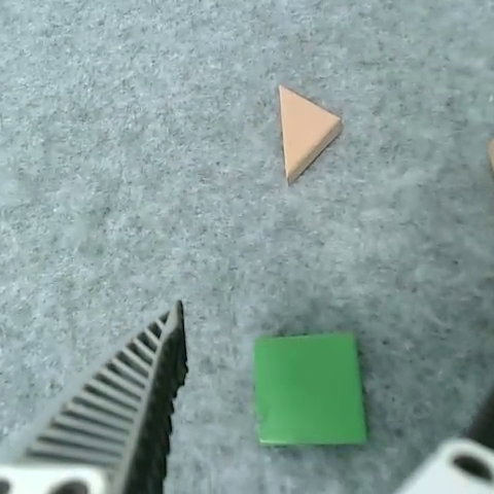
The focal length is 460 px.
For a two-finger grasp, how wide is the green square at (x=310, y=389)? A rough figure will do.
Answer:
4cm
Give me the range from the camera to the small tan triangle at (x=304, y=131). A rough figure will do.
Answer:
19cm
